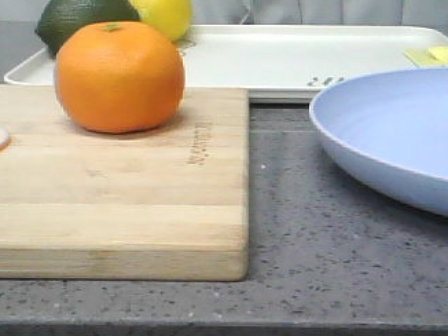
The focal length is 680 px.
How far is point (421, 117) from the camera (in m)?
0.446
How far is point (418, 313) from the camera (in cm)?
24.6
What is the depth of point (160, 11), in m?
0.641
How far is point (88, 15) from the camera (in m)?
0.586
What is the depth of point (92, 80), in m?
0.356
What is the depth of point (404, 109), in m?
0.449
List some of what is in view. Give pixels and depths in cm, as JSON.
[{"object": "whole orange fruit", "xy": [112, 77], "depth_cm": 35.6}, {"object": "yellow lemon", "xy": [161, 3], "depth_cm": 64.1}, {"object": "green lime", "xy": [72, 8], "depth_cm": 58.5}, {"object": "yellow utensil on tray", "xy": [436, 55], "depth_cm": 60.4}]
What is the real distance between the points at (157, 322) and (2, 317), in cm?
5.6
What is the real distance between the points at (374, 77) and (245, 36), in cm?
30.0
